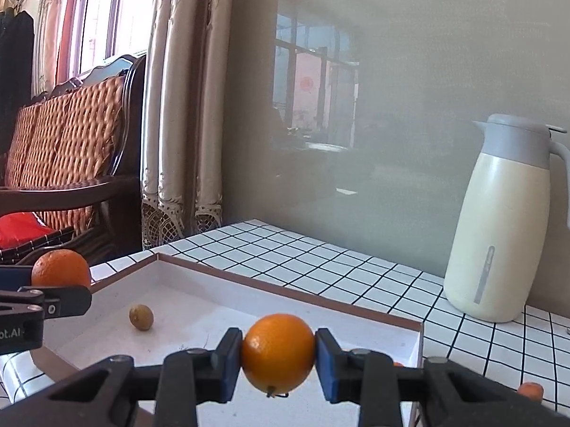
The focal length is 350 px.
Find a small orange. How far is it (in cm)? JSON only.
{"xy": [278, 353], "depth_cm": 12.4}
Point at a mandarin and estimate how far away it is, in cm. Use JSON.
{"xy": [59, 267], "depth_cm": 19.0}
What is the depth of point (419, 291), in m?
0.50
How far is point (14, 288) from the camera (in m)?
0.18
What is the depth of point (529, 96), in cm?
40.4
